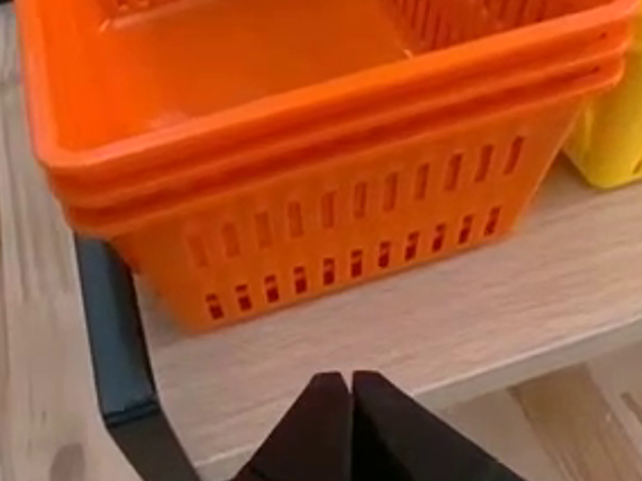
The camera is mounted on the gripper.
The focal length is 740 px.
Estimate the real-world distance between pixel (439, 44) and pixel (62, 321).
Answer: 257 millimetres
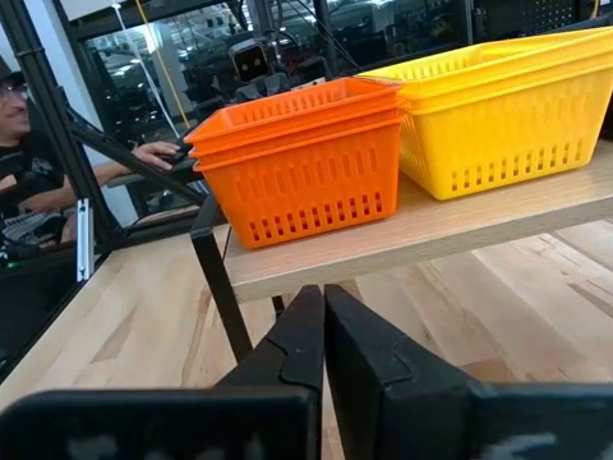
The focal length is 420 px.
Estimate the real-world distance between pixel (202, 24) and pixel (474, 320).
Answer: 3087 millimetres
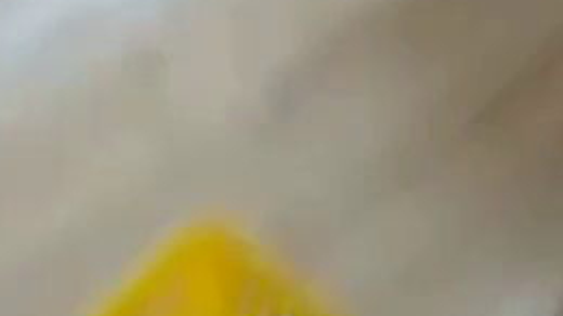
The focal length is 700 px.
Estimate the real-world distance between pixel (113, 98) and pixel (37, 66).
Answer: 32 millimetres
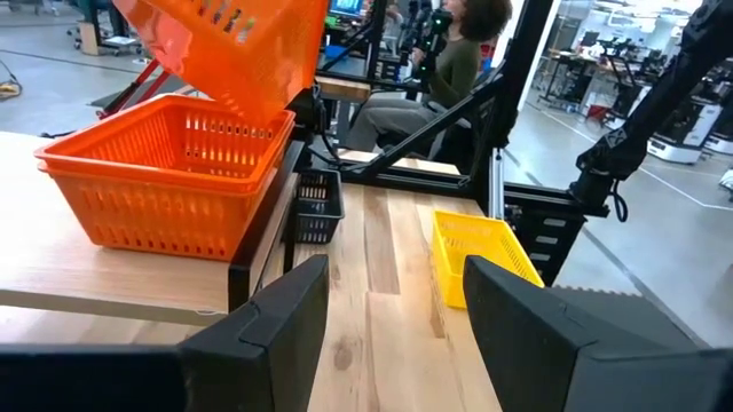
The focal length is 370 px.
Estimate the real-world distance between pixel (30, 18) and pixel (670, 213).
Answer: 7645 millimetres
